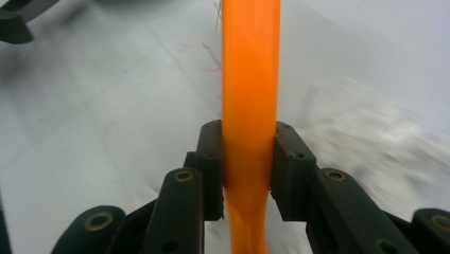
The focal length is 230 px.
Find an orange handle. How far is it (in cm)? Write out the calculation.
Pixel: (249, 79)
Edge pixels: (222, 127), (275, 127)
Apparent size = 275 − 222 = 53 px
True size ≈ 2.1 cm
Depth = focal length × true size ÷ apparent size = 230 × 2.1 ÷ 53 = 9.1 cm
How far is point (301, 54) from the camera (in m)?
0.176
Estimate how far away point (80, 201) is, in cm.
18.4
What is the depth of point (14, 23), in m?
0.197
